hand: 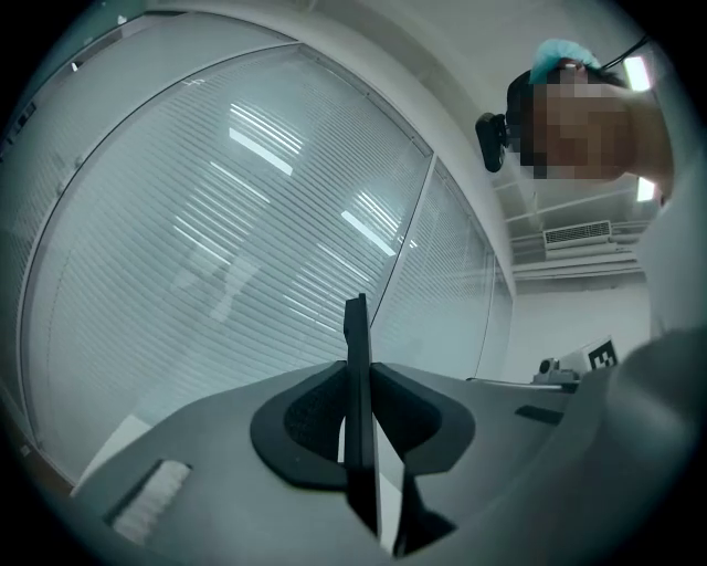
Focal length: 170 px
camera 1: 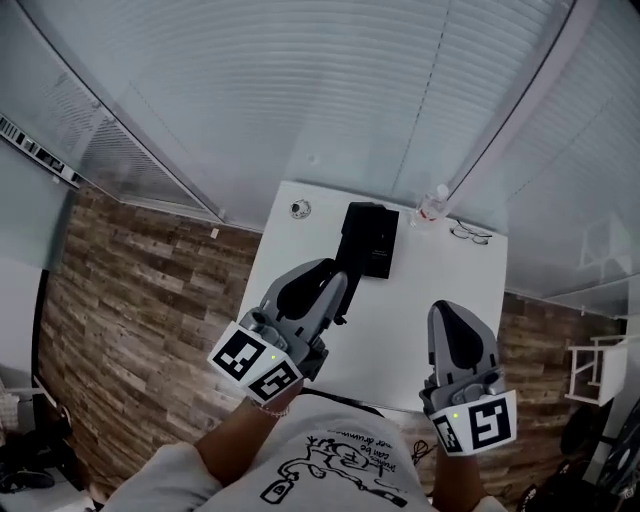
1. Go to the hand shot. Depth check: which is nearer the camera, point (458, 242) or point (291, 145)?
point (291, 145)
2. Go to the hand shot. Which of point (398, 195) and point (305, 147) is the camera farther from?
point (398, 195)
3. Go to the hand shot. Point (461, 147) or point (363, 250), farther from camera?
point (461, 147)
